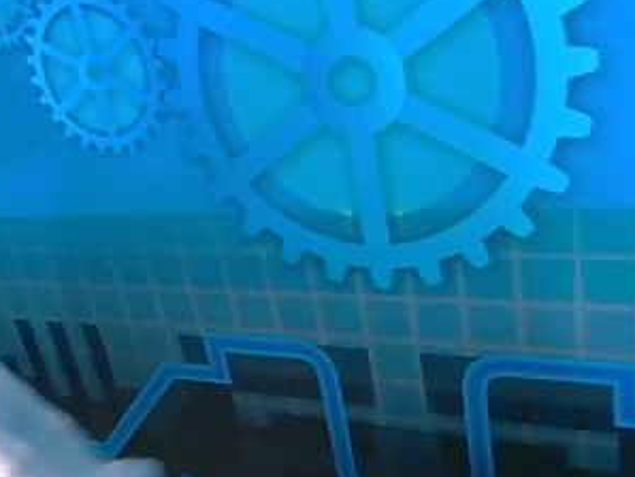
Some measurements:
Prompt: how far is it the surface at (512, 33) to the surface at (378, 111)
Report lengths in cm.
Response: 9.5

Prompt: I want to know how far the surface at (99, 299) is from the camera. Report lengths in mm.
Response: 721

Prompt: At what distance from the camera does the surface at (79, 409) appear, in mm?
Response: 799

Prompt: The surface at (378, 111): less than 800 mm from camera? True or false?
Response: True.

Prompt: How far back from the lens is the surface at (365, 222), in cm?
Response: 57.9

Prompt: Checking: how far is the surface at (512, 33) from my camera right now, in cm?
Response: 48.9

